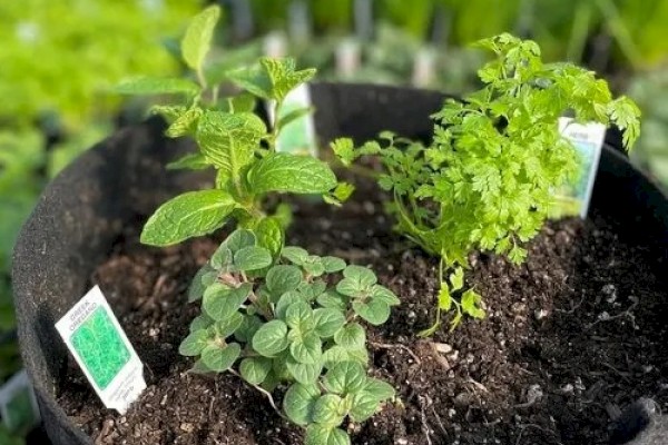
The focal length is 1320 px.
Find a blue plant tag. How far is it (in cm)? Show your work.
Pixel: (587, 170)
Edges: (571, 215), (587, 124)
Apparent size = sqrt((587 - 571)^2 + (215 - 124)^2) = 92 px
Physical size: about 7.5 cm
Depth = focal length * physical size / apparent size = 1320 * 7.5 / 92 = 107.6 cm
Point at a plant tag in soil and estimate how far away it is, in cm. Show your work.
Pixel: (102, 350)
Edges: (78, 302), (129, 404)
Apparent size = sqrt((129 - 78)^2 + (404 - 302)^2) = 114 px
Physical size: about 8.1 cm
Depth = focal length * physical size / apparent size = 1320 * 8.1 / 114 = 93.8 cm
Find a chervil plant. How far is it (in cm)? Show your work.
Pixel: (491, 162)
Edges: (422, 334), (578, 67)
Apparent size = sqrt((578 - 422)^2 + (334 - 67)^2) = 309 px
Physical size: about 22.1 cm
Depth = focal length * physical size / apparent size = 1320 * 22.1 / 309 = 94.4 cm
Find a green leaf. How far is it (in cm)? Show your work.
Pixel: (187, 217)
Edges: (141, 236), (233, 199)
Apparent size = sqrt((233 - 141)^2 + (236 - 199)^2) = 99 px
Physical size: about 7.1 cm
Depth = focal length * physical size / apparent size = 1320 * 7.1 / 99 = 94.7 cm
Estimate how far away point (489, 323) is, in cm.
100.2
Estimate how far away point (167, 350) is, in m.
1.019
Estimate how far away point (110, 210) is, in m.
1.176
